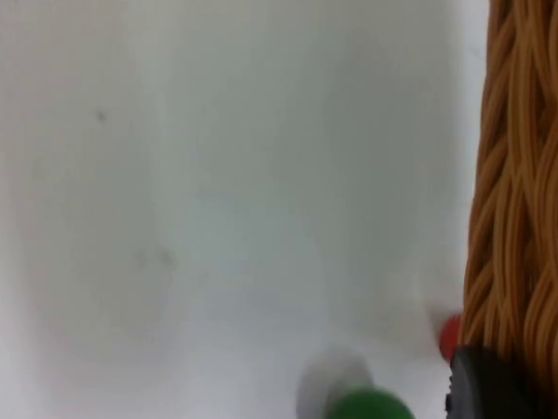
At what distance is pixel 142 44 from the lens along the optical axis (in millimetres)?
232

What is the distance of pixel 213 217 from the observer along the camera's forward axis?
0.815 ft

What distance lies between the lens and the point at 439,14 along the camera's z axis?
0.991ft

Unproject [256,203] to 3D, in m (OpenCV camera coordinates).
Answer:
(-0.010, -0.003, 0.258)

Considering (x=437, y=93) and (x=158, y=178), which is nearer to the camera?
(x=158, y=178)

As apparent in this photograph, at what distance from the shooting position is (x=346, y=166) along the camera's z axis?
279mm

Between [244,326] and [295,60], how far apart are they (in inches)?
4.72

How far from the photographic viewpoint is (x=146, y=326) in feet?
0.777

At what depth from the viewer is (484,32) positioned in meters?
0.317

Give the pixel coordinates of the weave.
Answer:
(529, 196)

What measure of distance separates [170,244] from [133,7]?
0.304 ft

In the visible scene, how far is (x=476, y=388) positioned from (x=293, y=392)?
0.535ft

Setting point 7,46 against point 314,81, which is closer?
point 7,46

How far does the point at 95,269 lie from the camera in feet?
0.740

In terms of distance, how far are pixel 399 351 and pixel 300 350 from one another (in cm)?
6.0

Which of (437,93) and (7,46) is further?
(437,93)

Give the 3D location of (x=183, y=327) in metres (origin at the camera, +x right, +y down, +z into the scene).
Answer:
(-0.040, 0.049, 0.244)

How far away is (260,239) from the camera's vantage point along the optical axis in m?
0.259
